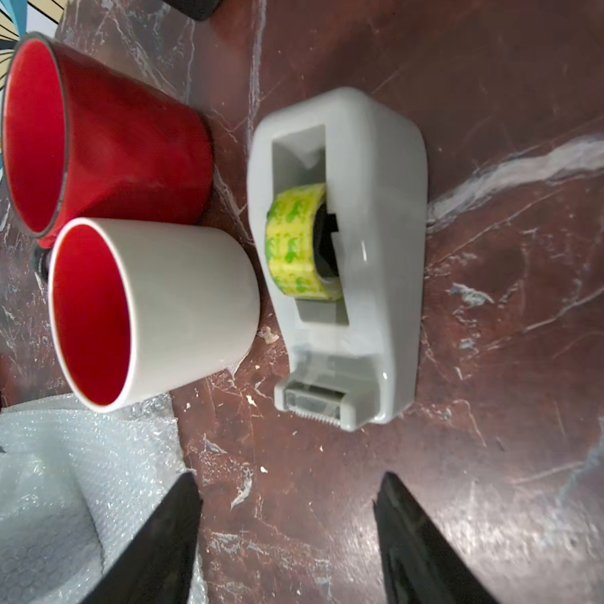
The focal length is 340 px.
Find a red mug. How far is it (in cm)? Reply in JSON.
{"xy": [106, 147], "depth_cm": 15.7}
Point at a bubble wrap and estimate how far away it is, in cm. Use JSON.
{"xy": [86, 470], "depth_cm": 34.4}
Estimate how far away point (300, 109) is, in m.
0.12
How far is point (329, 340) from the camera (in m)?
0.14
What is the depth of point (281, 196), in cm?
11.9
